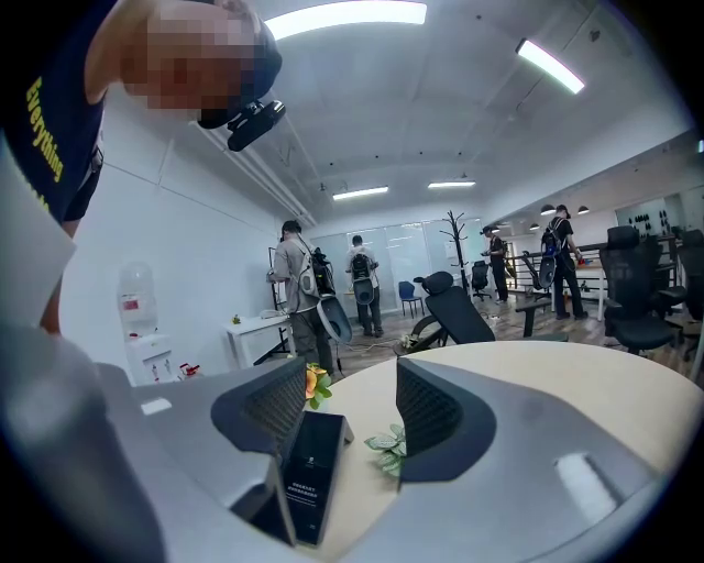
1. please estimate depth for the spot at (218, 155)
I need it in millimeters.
Approximately 1706 millimeters.
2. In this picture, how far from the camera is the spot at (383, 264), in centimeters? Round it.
It's about 456 centimeters away.
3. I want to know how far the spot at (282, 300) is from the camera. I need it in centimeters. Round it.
That's 261 centimeters.
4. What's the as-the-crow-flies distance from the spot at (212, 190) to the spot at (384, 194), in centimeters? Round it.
The distance is about 417 centimeters.
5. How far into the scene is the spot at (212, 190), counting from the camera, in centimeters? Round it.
It's about 168 centimeters away.
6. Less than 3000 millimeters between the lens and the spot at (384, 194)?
No.
